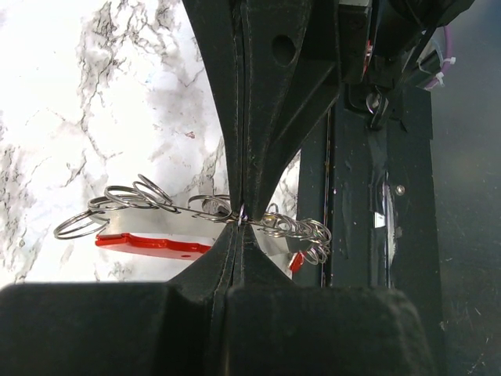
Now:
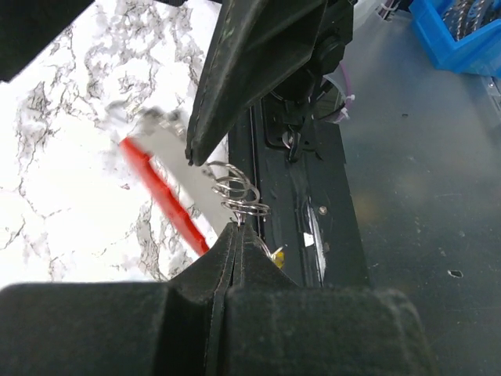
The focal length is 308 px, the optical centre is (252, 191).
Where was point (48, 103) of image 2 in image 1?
[114, 28]
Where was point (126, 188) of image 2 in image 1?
[191, 136]
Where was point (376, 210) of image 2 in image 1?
[459, 198]
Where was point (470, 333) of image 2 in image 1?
out of view
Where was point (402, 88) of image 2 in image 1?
out of view
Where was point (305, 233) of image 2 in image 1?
[377, 213]
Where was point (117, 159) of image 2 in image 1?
[183, 102]
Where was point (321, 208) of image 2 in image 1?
[398, 188]
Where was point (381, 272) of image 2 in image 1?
[454, 268]
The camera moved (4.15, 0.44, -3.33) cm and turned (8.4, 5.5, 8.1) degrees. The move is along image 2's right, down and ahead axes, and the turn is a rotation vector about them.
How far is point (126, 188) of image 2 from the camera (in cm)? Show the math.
Same point in image 1: (191, 136)
Lens distortion: small
With the camera's turn undone = (191, 136) rotated by (-8.4, -5.5, -8.1) degrees = (157, 192)
Shift in x = 157 - 126 = 31 px
Pixels from centre = 157 - 252 = -95 px
Depth = (focal length * move right - pixels from centre * move ahead) / shift = (308 * 4.15 - (-95) * (-3.33)) / 31 = (1278.2 - 316.35) / 31 = 961.85 / 31 = 31.0 cm
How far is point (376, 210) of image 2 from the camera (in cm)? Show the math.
Same point in image 1: (459, 198)
Lens distortion: small
With the camera's turn undone = (459, 198) rotated by (-8.4, -5.5, -8.1) degrees = (422, 216)
Shift in x = 422 - 376 = 46 px
Pixels from centre = 422 - 252 = 170 px
Depth = (focal length * move right - pixels from centre * move ahead) / shift = (308 * 4.15 - 170 * (-3.33)) / 46 = (1278.2 - (-566.1)) / 46 = 1844.3 / 46 = 40.1 cm
